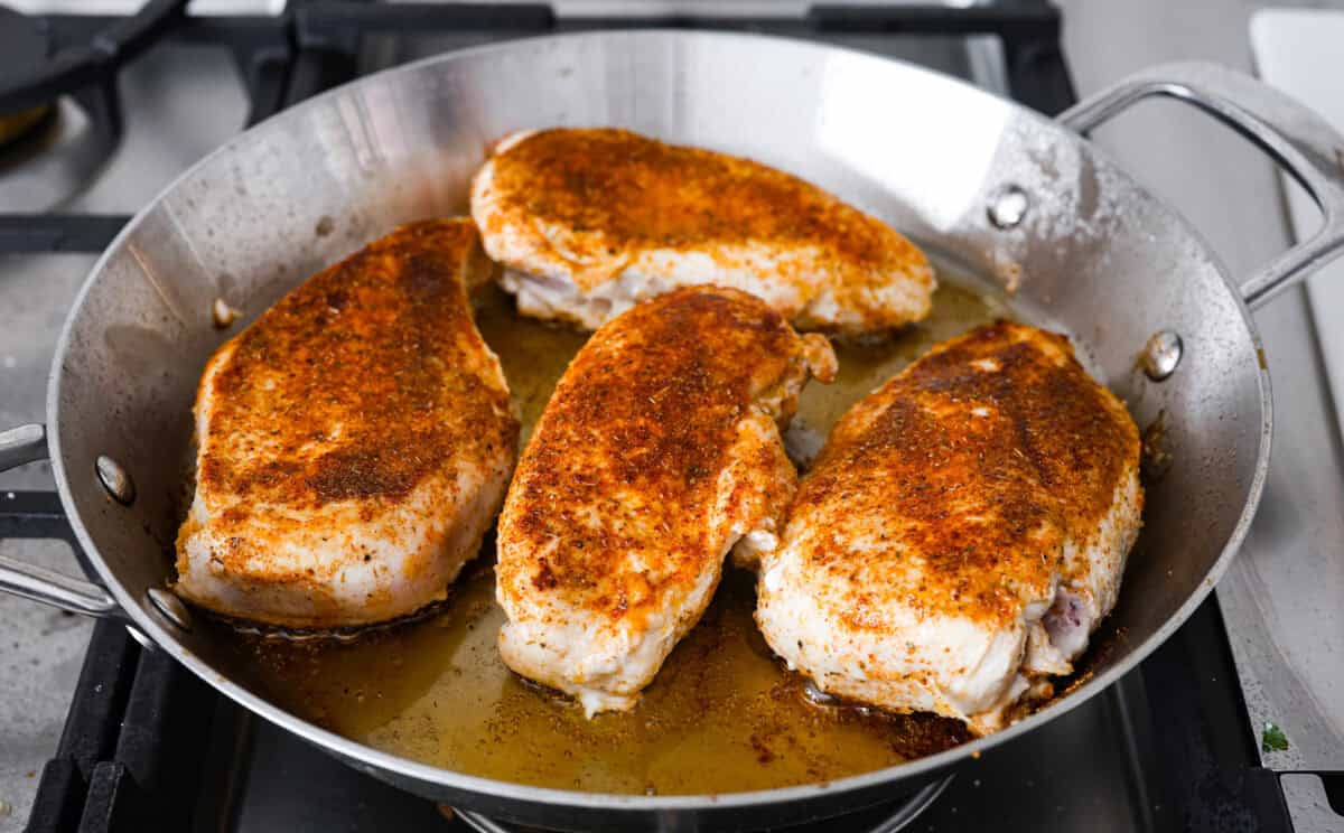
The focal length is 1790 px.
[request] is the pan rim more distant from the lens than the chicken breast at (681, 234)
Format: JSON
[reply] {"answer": false}
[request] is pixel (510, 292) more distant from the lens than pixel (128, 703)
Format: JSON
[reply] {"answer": true}
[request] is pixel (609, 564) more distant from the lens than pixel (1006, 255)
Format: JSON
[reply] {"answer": false}
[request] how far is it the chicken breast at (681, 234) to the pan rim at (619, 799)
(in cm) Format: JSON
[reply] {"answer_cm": 24.9}
